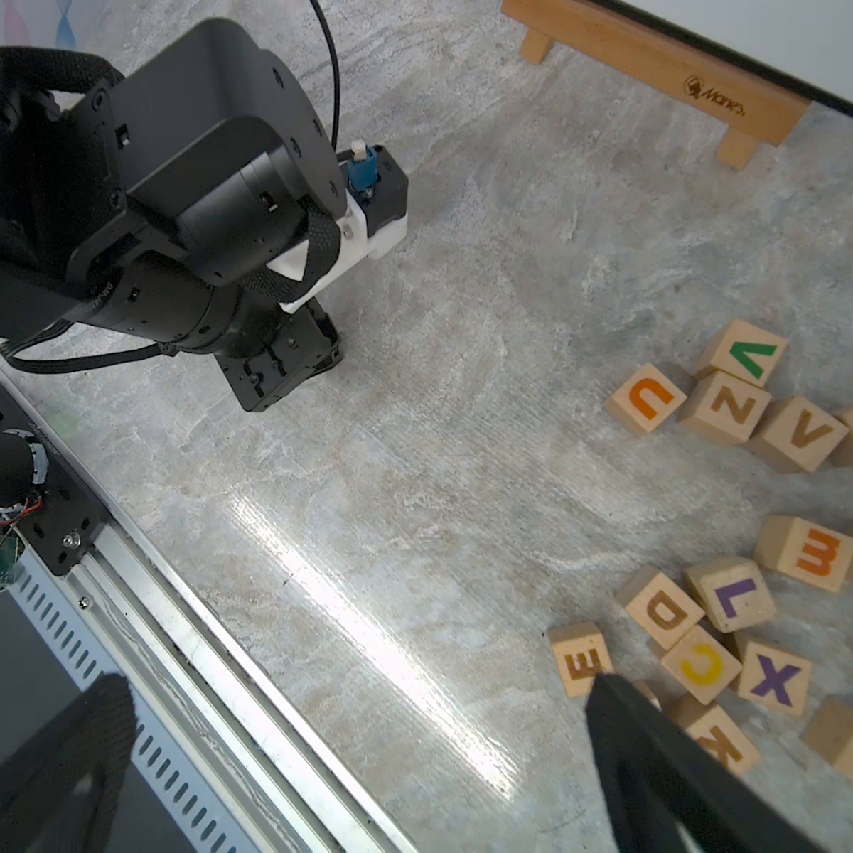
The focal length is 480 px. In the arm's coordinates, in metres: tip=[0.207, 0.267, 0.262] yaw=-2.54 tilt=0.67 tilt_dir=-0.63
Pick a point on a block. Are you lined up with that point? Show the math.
Block: at (846, 738)
Going straight down, the gripper lands at: (462, 564)
Error right in the picture ≈ 0.198 m
Error up in the picture ≈ -0.072 m
Picture right, in the arm's axes = (cos(yaw), sin(yaw)) = (cos(-2.54), sin(-2.54)) = (-0.824, -0.566)
Picture up, in the arm's axes = (-sin(yaw), cos(yaw)) = (0.566, -0.824)
Move = error right × picture right + error up × picture up = 0.198 × (-0.824, -0.566) + (-0.072) × (0.566, -0.824) = (-0.204, -0.053) m
Goal = tip + move = (0.207, 0.267) + (-0.204, -0.053) = (0.003, 0.214) m
Distance to move = √((-0.204)² + (-0.053)²) = 0.211 m
Lined up (within 0.02 m)? 0.211 ≥ 0.02, so no
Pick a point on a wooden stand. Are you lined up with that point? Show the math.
Wooden stand: at (761, 111)
Going straight down, the gripper lands at: (462, 564)
Error right in the picture ≈ 0.174 m
Error up in the picture ≈ 0.242 m
Picture right, in the arm's axes = (cos(yaw), sin(yaw)) = (cos(-2.54), sin(-2.54)) = (-0.824, -0.566)
Picture up, in the arm's axes = (-sin(yaw), cos(yaw)) = (0.566, -0.824)
Move = error right × picture right + error up × picture up = 0.174 × (-0.824, -0.566) + 0.242 × (0.566, -0.824) = (-0.006, -0.298) m
Goal = tip + move = (0.207, 0.267) + (-0.006, -0.298) = (0.201, -0.031) m
Distance to move = √((-0.006)² + (-0.298)²) = 0.298 m
Lined up (within 0.02 m)? 0.298 ≥ 0.02, so no
